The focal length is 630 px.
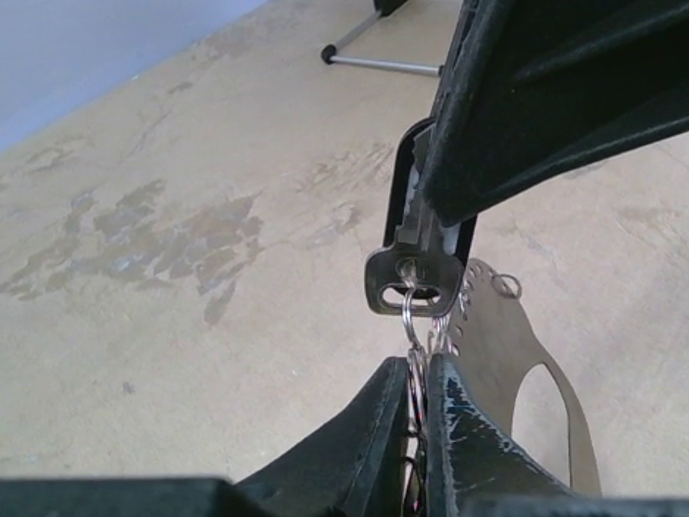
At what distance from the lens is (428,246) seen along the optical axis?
15.3 centimetres

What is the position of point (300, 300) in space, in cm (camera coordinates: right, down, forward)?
(-2.3, 2.4, 37.1)

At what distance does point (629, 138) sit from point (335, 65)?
1.574 ft

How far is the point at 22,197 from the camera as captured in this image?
529 mm

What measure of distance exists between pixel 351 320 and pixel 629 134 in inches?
9.43

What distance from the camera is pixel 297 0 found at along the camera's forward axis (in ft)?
2.33

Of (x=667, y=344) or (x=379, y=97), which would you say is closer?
(x=667, y=344)

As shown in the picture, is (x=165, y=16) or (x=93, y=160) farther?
(x=165, y=16)

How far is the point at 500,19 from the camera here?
115 millimetres

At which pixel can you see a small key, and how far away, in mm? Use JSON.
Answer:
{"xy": [420, 273], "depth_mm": 157}

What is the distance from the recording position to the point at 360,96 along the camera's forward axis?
52.7cm

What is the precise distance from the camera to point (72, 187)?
524 millimetres

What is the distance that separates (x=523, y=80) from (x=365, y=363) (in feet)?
0.73

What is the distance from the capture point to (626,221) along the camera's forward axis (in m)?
0.35

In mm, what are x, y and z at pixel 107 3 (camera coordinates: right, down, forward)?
(-222, -244, 652)

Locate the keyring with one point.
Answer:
(513, 344)

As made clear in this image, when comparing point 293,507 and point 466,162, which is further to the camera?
point 466,162

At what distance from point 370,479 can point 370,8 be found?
642 mm

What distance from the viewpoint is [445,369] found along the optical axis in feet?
0.44
